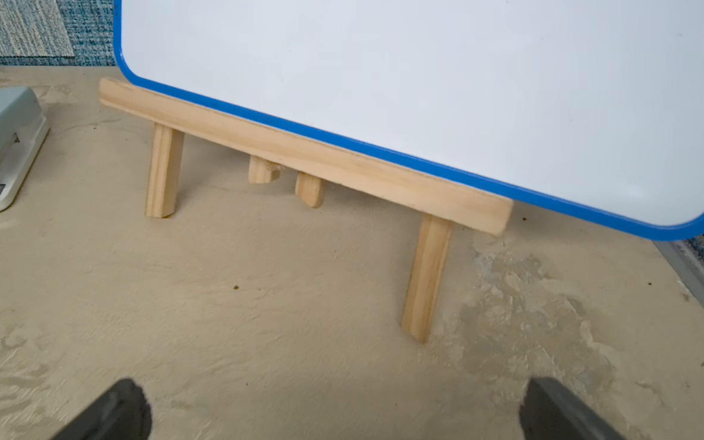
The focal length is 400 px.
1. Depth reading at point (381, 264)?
10.0 inches
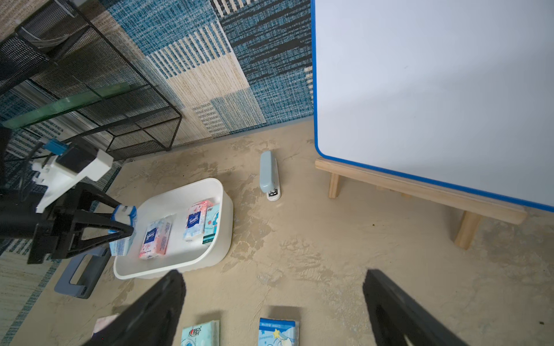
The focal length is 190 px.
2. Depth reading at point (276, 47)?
16.7 inches
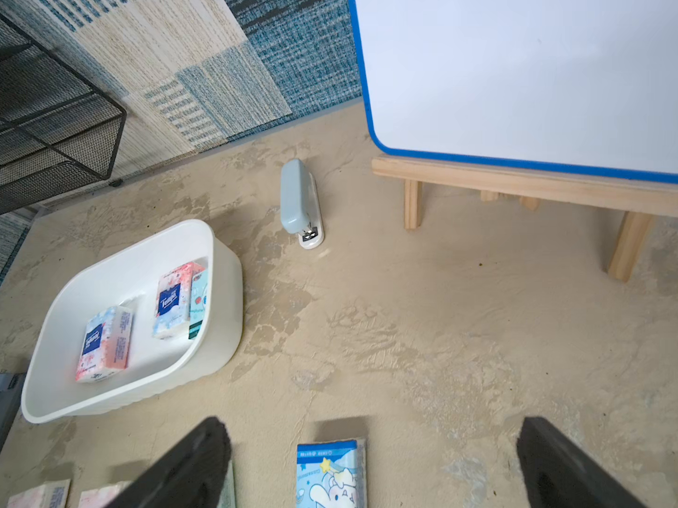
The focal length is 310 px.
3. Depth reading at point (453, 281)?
11.3 inches
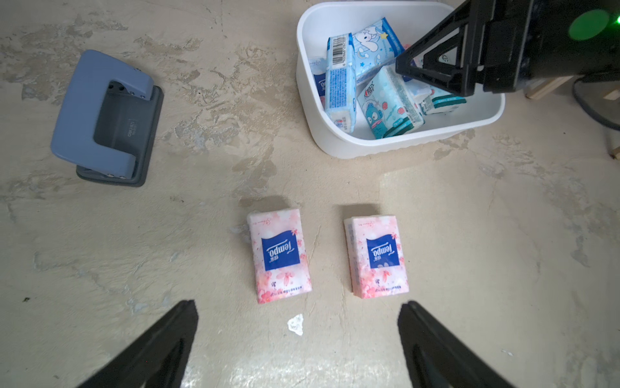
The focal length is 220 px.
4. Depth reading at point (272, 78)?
10.8 inches
